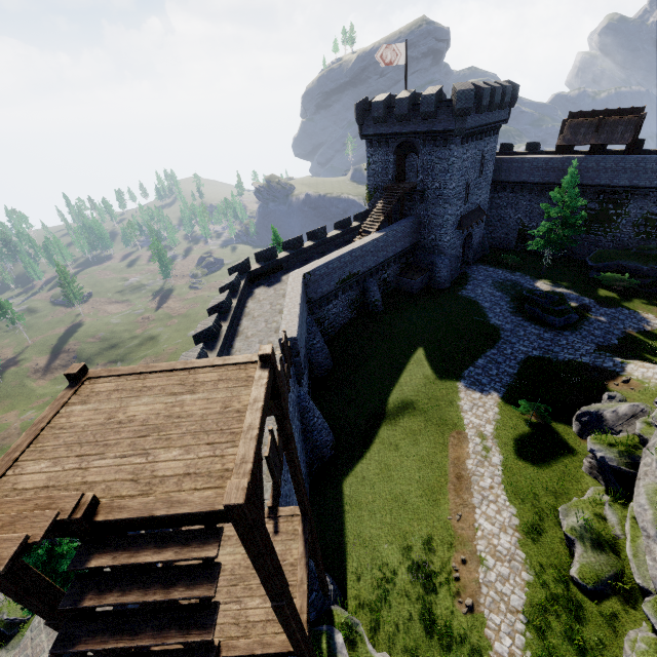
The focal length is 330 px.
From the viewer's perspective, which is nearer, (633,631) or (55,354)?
(633,631)

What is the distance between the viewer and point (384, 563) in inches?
594

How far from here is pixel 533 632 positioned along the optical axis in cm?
1164

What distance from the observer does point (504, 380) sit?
22.1m

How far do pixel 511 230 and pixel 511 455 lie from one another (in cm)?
3329

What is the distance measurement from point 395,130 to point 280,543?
33.6 metres

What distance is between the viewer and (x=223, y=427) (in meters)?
5.27

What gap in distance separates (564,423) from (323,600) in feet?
51.3

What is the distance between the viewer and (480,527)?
14.8m

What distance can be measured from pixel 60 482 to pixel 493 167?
42.4 metres

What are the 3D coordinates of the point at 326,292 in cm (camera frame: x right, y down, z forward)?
(-12, -294, 2652)

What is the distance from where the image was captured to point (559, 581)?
503 inches

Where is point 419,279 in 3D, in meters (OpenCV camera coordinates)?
(9.30, -4.99, 33.62)

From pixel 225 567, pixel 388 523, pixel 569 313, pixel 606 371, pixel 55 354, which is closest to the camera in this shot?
pixel 225 567

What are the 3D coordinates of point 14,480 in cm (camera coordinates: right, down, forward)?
(-458, 222, 479)

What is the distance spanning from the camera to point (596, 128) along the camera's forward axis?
3228cm

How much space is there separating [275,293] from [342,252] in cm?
683

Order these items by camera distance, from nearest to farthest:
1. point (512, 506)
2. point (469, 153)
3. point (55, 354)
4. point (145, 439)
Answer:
point (145, 439) → point (512, 506) → point (469, 153) → point (55, 354)

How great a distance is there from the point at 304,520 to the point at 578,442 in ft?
53.0

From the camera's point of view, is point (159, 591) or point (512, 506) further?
point (512, 506)

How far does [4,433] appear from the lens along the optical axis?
53.1 m

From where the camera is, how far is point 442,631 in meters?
12.4

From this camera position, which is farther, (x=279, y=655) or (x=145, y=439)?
(x=279, y=655)
